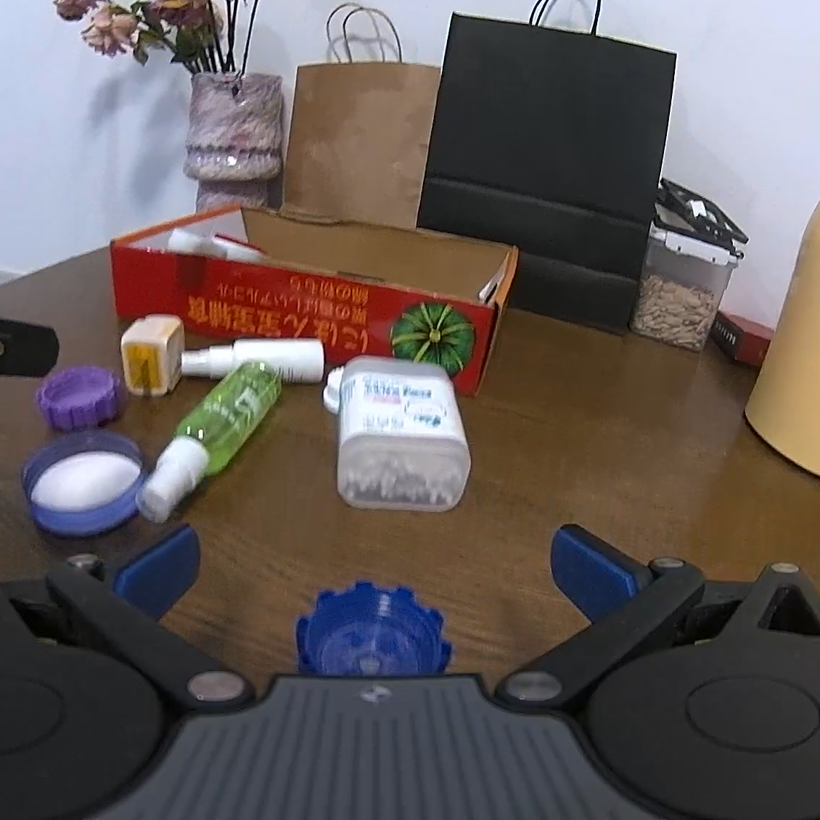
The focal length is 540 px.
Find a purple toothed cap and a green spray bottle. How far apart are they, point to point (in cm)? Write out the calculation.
Purple toothed cap: at (75, 398), depth: about 28.4 cm
Green spray bottle: at (228, 415), depth: about 27.0 cm
Offset in the image plane: about 10.3 cm
Depth offset = 28.4 - 27.0 = 1.4 cm
Distance = sqrt(offset in the image plane^2 + depth offset^2) = sqrt(10.3^2 + 1.4^2) = 10.4 cm
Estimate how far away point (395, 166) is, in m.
0.60
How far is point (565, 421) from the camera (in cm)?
36.2
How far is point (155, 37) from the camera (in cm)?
54.1
